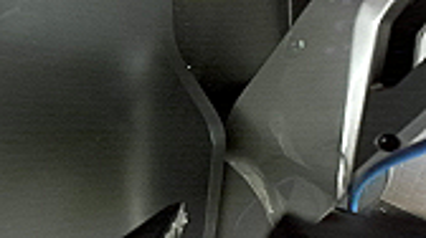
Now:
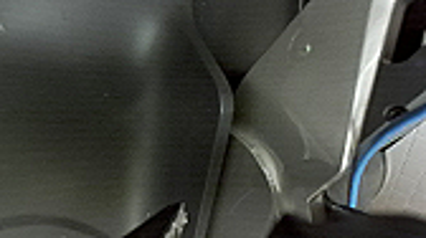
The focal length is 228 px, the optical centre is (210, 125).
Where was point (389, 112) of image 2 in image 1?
[380, 140]
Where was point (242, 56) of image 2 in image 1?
[234, 68]
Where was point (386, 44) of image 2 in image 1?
[373, 68]
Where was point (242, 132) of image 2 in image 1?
[235, 161]
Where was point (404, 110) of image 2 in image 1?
[395, 137]
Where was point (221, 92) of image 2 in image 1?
[211, 124]
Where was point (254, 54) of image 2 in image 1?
[246, 63]
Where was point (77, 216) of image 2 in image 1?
out of view
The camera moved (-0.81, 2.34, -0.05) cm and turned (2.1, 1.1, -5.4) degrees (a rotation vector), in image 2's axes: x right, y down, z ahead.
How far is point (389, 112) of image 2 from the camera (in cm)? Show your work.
In image 1: (380, 140)
Lens distortion: small
Without the rotation = (380, 140) rotated by (-2.1, -1.1, 5.4) degrees = (371, 164)
Parallax in y = 164 - 112 = 52 px
Pixels from centre = 164 - 125 = 39 px
Depth = (focal length × move down - pixels from centre × move ahead) / parallax = (228 × 2.34 - 39 × (-0.05)) / 52 = (533.52 - (-1.95)) / 52 = 535.47 / 52 = 10.3 cm
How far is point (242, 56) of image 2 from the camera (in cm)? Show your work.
In image 1: (234, 68)
Lens distortion: small
Without the rotation = (234, 68) rotated by (-2.1, -1.1, 5.4) degrees = (234, 79)
Parallax in y = 79 - 56 = 23 px
Pixels from centre = 79 - 125 = -46 px
Depth = (focal length × move down - pixels from centre × move ahead) / parallax = (228 × 2.34 - (-46) × (-0.05)) / 23 = (533.52 - 2.3) / 23 = 531.22 / 23 = 23.1 cm
